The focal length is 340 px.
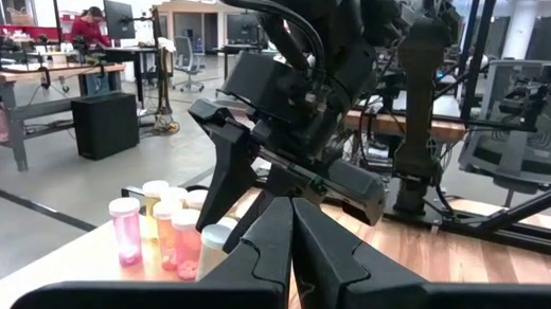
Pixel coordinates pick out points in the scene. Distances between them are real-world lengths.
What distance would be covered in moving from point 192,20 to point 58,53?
2.513 metres

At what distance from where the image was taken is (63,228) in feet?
6.953

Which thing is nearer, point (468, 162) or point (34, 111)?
point (468, 162)

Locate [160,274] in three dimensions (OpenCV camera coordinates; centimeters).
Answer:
(-10.9, 11.3, 31.9)

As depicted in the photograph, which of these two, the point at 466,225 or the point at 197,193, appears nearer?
the point at 197,193

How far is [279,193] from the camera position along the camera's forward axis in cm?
28.1

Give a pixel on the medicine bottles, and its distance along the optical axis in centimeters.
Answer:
(126, 231), 31.7 centimeters

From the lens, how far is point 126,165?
3118 mm

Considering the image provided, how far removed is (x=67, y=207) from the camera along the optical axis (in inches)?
92.35

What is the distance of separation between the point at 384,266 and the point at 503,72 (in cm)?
199.7

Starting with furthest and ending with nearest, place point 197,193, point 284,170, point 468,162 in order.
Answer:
point 468,162 > point 197,193 > point 284,170

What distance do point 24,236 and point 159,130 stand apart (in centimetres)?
224.6

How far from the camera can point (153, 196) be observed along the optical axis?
1.137 feet

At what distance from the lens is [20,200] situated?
94.99 inches

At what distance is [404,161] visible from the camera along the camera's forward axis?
68.2 centimetres

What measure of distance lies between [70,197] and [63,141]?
1.455m

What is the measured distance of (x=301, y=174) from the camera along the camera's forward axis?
26.9cm

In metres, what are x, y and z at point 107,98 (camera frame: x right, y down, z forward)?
(-1.585, -0.525, 3.179)
